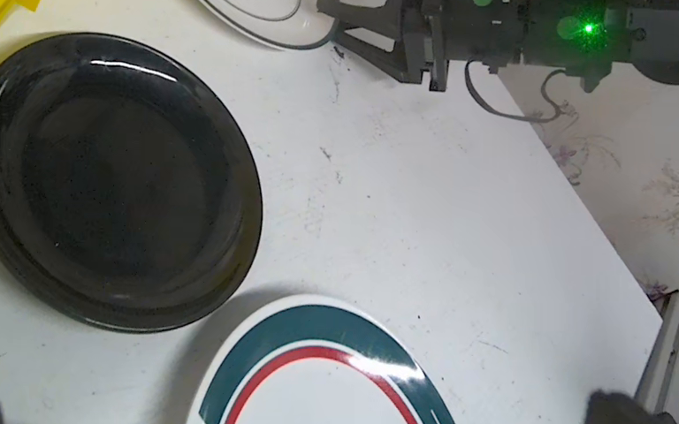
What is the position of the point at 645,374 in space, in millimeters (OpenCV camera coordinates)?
(274, 130, 595)

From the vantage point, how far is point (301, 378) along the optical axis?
325 mm

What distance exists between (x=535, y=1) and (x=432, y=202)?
0.533 ft

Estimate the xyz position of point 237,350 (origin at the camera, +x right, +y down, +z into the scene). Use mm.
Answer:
(-49, 57, 291)

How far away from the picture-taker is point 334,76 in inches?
18.39

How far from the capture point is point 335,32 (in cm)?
47.8

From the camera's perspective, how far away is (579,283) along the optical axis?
585 mm

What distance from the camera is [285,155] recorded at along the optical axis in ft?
1.281

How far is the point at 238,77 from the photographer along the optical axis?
392mm

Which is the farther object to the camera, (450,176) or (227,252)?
(450,176)

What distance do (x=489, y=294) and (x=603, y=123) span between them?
0.359m

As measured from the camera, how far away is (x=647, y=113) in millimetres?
702

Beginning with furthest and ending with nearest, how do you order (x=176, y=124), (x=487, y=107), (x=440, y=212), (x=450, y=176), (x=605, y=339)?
1. (x=487, y=107)
2. (x=605, y=339)
3. (x=450, y=176)
4. (x=440, y=212)
5. (x=176, y=124)

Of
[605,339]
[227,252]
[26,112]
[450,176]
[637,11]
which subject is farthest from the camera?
[605,339]

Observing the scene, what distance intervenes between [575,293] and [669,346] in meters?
0.155

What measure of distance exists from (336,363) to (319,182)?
0.112m

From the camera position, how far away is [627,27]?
0.365 m

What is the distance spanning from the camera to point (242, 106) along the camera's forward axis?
38.3 centimetres

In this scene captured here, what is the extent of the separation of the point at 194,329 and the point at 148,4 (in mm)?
194

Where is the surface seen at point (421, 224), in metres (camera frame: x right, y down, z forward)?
(0.059, 0.005, 0.460)

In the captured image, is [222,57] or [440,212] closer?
[222,57]

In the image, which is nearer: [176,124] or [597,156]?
[176,124]

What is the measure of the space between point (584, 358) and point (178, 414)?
371 millimetres
